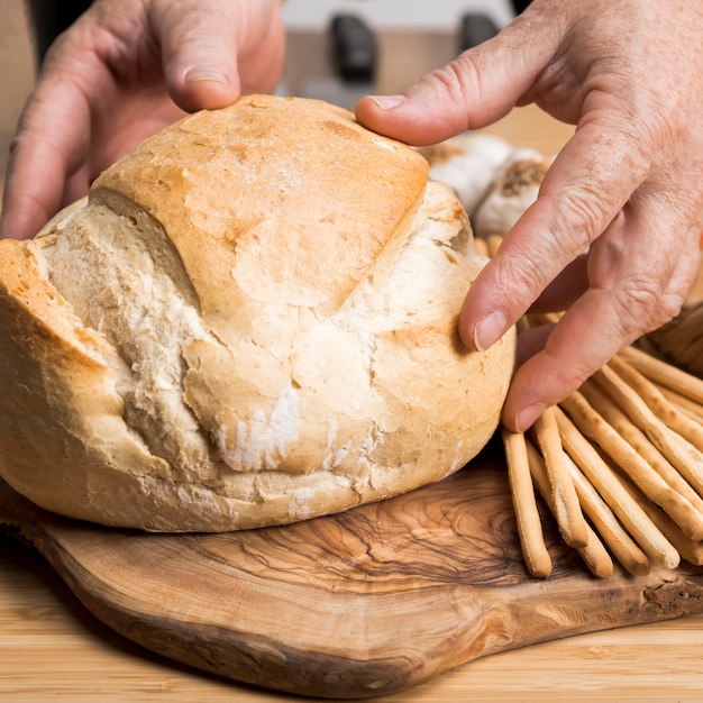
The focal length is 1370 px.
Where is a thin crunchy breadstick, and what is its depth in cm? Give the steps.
Position in the image: (610, 481)
Opposite edges: (563, 402), (666, 566)
Apparent size = √((666 − 563)² + (566 − 402)²) = 194 px
Physical size ≈ 8.5 cm
Distance = focal length × physical size / apparent size = 1370 × 8.5 / 194 = 60.0 cm
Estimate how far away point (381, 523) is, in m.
0.599
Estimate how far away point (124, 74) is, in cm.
79.9
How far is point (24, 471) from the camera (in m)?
0.574
